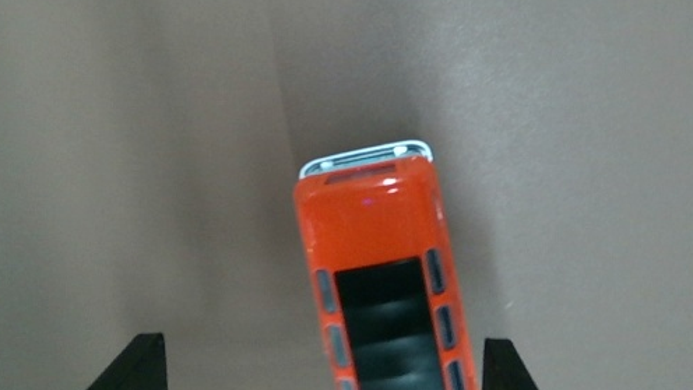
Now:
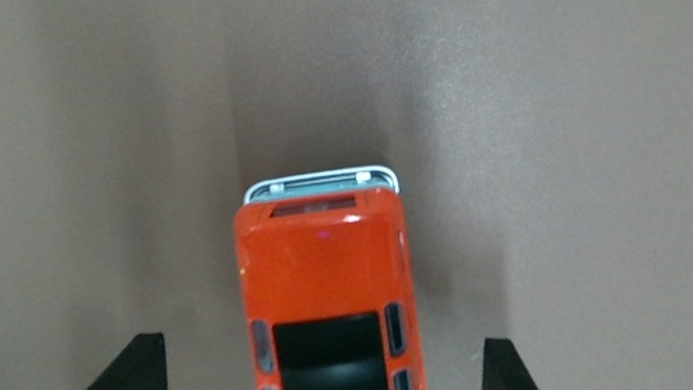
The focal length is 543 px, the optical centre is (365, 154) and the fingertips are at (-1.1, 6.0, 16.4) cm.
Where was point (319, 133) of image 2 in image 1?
[359, 116]
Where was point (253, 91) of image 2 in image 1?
[300, 83]
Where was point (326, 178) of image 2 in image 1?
[368, 153]
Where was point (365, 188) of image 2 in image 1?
[402, 157]
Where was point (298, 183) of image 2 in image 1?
[344, 159]
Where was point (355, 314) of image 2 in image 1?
[401, 260]
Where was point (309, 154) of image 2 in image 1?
[352, 135]
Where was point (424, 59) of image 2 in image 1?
[446, 45]
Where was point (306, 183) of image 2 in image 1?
[351, 159]
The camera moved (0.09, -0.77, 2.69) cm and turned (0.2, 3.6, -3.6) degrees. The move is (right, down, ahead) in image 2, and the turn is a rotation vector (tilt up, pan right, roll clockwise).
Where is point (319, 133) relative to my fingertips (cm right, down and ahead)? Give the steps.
In image 1: (359, 116)
Lens distortion: small
With the camera's turn undone = (359, 116) rotated by (-0.2, -3.6, 3.6) degrees = (327, 116)
Parallax in y = 116 − 133 = -17 px
Pixels from centre = 116 − 154 = -38 px
Depth = (focal length × move down − pixels from centre × move ahead) / parallax = (543 × (-0.77) − (-38) × 2.69) / (-17) = (-418.11 − (-102.22)) / (-17) = -315.89 / (-17) = 18.6 cm
Right of the camera = (x − centre x) × depth / focal length = (319 − 365) × 18.6 / 543 = -1.6 cm
Down from the camera = (y − centre y) × depth / focal length = (133 − 154) × 18.6 / 543 = -0.7 cm
Offset = (right, down, depth) − fingertips = (-1.6, -0.7, 18.6) − (-1.1, 6.0, 16.4) = (-0.5, -6.7, 2.2) cm
Is that point where the fingertips would close? no
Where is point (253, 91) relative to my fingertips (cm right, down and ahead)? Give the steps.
In image 1: (300, 83)
Lens distortion: small
With the camera's turn undone = (300, 83) rotated by (-0.2, -3.6, 3.6) degrees = (270, 79)
Parallax in x = 270 − 253 = 17 px
Pixels from centre = 270 − 365 = -95 px
Depth = (focal length × move right − pixels from centre × move ahead) / parallax = (543 × 0.09 − (-95) × 2.69) / 17 = (48.87 − (-255.55)) / 17 = 304.42 / 17 = 17.9 cm
Right of the camera = (x − centre x) × depth / focal length = (253 − 365) × 17.9 / 543 = -3.7 cm
Down from the camera = (y − centre y) × depth / focal length = (91 − 154) × 17.9 / 543 = -2.1 cm
Offset = (right, down, depth) − fingertips = (-3.7, -2.1, 17.9) − (-1.1, 6.0, 16.4) = (-2.6, -8.1, 1.5) cm
Is that point where the fingertips would close? no
